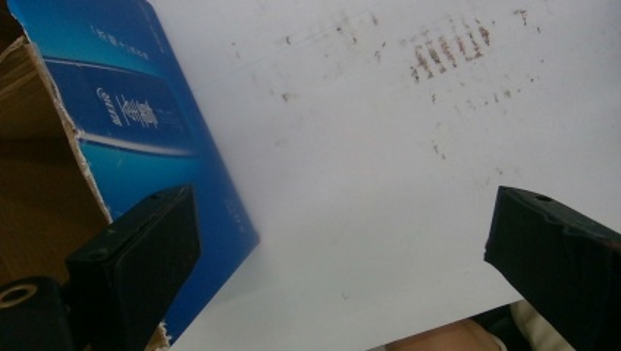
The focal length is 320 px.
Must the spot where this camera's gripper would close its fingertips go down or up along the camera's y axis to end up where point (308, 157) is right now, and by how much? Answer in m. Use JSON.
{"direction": "up", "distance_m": 0.025}

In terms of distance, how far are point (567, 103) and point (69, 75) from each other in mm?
360

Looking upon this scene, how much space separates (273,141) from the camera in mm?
298

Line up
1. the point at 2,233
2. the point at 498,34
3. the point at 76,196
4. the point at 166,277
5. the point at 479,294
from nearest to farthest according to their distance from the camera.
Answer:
the point at 166,277
the point at 2,233
the point at 76,196
the point at 498,34
the point at 479,294

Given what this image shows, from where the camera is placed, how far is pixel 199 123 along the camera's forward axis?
0.29 m

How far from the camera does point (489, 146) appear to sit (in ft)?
0.93

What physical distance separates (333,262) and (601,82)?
0.28 m

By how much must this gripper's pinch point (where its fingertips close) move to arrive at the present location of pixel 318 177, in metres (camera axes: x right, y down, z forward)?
(-0.003, -0.006, 0.185)

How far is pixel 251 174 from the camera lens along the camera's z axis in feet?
1.00

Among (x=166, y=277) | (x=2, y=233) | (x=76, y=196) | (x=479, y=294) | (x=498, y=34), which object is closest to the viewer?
(x=166, y=277)

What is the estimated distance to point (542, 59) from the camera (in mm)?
270

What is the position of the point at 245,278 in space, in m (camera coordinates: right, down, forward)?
(-0.066, 0.103, 0.317)

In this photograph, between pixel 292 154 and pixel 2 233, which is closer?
pixel 2 233

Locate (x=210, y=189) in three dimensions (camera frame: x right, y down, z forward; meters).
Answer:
(-0.080, 0.011, 0.251)

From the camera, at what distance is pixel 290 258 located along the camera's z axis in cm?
31.0

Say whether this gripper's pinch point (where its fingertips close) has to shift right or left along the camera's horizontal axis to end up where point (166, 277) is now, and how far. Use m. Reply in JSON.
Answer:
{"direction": "left", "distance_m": 0.045}

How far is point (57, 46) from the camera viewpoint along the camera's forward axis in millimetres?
152

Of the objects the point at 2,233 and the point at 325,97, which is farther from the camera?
the point at 325,97

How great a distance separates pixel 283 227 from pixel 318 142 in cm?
8.8

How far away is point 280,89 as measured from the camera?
0.959 ft

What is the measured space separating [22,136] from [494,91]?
0.37 meters

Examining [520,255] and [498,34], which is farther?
[498,34]

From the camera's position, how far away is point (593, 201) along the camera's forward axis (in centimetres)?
28.0

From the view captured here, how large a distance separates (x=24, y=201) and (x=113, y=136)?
0.325ft

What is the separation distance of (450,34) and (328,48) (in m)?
0.11

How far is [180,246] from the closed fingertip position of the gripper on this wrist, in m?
0.05

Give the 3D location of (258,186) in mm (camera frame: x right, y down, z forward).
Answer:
(-50, 10, 305)
